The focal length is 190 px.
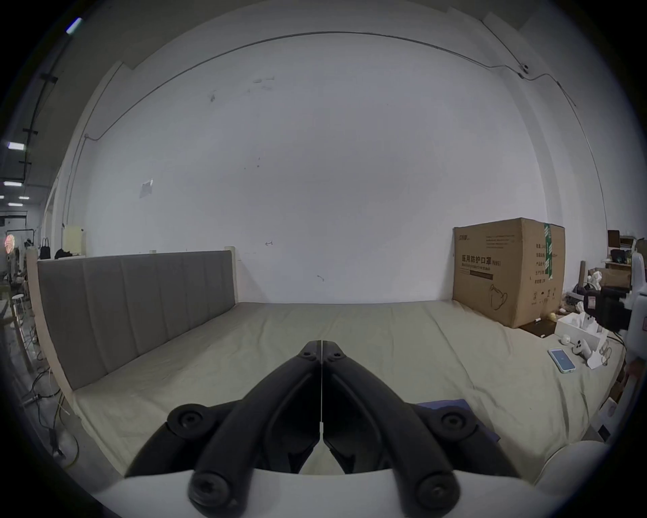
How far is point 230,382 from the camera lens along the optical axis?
15.84 inches

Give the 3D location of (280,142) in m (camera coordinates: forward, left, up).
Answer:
(1.167, 0.304, 0.828)

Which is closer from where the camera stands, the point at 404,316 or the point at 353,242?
the point at 404,316

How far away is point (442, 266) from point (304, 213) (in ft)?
3.274

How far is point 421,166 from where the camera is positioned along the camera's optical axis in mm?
1116

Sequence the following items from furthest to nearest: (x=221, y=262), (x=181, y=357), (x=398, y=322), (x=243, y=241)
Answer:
(x=243, y=241) → (x=221, y=262) → (x=398, y=322) → (x=181, y=357)

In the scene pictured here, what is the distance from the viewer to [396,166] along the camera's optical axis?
1.130m

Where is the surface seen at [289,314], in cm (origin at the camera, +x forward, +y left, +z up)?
(98.0, 18.2, -29.2)

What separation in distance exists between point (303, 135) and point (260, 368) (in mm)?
1369

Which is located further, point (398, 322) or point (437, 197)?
point (437, 197)

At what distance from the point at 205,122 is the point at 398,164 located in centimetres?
165.6

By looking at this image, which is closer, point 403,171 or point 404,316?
point 404,316

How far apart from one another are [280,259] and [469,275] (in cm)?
120.5

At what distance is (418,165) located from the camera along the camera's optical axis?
111.7cm

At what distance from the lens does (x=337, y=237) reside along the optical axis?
3.891 ft

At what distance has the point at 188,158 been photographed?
1218mm

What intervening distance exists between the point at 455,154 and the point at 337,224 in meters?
1.087

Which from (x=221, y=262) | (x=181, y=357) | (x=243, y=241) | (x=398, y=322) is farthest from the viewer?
(x=243, y=241)

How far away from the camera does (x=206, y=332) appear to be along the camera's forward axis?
70.5cm

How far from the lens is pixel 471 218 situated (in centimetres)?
111.2

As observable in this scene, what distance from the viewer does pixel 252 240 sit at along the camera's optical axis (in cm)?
122.1

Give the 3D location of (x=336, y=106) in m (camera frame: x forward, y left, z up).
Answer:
(1.121, -0.090, 1.141)

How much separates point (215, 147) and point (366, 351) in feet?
5.522
